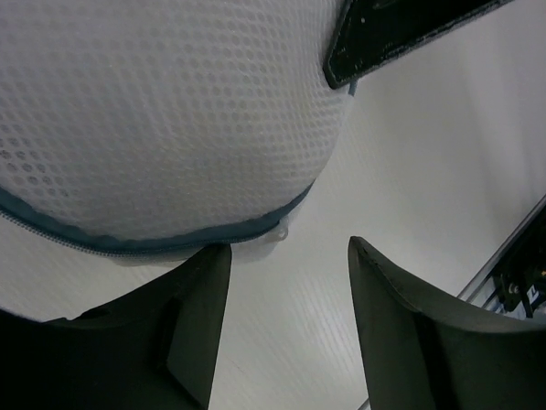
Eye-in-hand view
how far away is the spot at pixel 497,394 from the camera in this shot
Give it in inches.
I'd say 1.8 inches.

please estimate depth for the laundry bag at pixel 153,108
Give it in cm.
Roughly 10.7 centimetres from the viewpoint.

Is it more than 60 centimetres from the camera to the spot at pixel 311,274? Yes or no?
no

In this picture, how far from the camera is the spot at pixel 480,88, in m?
0.330 metres or so.

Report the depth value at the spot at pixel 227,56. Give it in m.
Somewhere near 0.114 metres.

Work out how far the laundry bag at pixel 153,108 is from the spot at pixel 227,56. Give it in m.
Around 0.029 metres, point to point.

